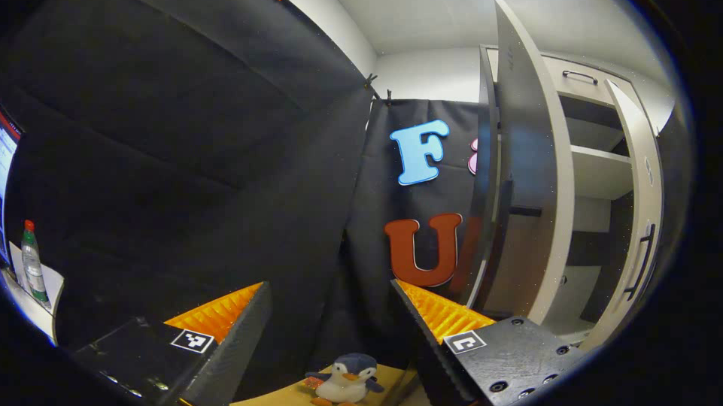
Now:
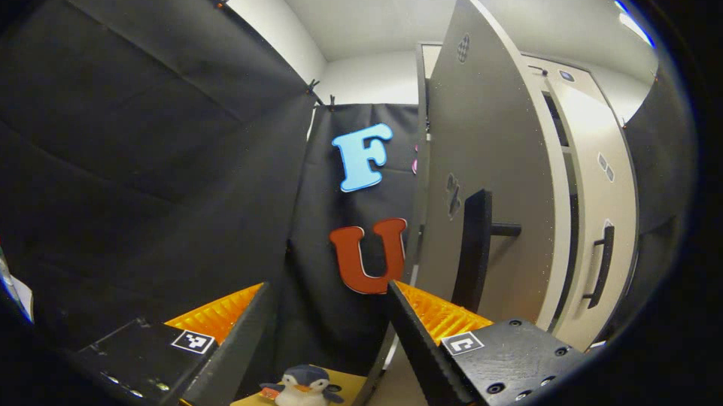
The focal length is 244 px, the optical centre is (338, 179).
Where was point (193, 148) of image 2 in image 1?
[259, 136]
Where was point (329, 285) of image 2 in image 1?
[380, 276]
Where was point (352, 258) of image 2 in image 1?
[405, 250]
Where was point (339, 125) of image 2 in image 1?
[396, 120]
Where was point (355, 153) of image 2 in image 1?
[413, 148]
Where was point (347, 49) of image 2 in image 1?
[399, 45]
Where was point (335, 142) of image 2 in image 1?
[392, 136]
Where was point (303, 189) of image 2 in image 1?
[360, 182]
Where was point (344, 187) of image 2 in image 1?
[401, 181]
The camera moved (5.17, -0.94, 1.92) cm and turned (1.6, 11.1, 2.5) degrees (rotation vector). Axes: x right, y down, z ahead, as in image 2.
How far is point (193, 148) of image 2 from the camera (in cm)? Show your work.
Same point in image 1: (259, 136)
Lens distortion: too large to triangulate
Depth ~ 60.3 cm
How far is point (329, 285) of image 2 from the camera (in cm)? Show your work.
Same point in image 1: (380, 276)
Lens distortion: too large to triangulate
Depth ~ 101.4 cm
